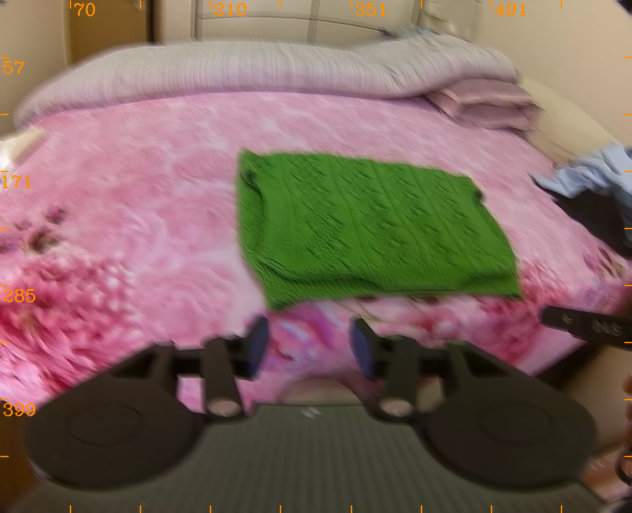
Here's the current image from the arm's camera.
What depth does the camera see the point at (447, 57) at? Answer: 79.9 centimetres.
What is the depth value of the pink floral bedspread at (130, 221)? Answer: 33.7 centimetres.
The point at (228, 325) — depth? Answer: 26.0 centimetres.
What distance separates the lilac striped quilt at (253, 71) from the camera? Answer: 75.6 centimetres.
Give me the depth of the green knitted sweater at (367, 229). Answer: 33.3 centimetres.
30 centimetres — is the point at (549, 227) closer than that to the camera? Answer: Nope.
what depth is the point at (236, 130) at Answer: 58.4 centimetres.
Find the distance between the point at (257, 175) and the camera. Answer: 39.9 centimetres.
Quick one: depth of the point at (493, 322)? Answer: 30.9 centimetres.
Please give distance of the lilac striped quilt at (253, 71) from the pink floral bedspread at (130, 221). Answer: 65.8 centimetres.
